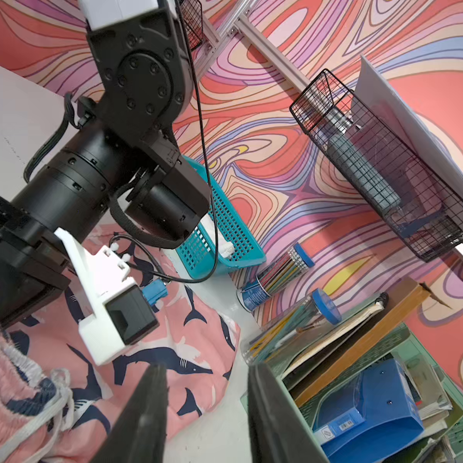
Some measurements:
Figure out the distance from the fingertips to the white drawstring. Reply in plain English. The fingertips are 154 mm from the white drawstring.
